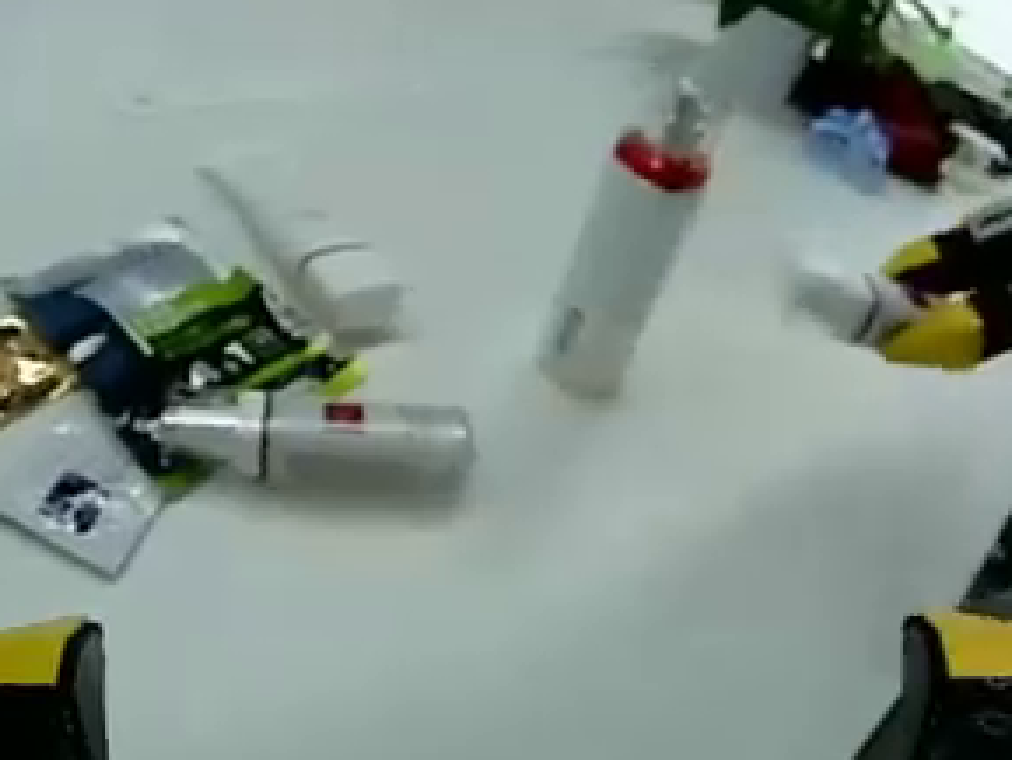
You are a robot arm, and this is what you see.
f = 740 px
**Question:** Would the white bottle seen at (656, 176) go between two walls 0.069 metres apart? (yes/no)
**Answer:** yes

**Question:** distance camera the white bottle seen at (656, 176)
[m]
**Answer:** 0.302

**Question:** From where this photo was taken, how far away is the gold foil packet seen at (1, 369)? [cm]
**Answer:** 27.8

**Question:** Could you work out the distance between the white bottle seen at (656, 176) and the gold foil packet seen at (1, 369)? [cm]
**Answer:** 29.8

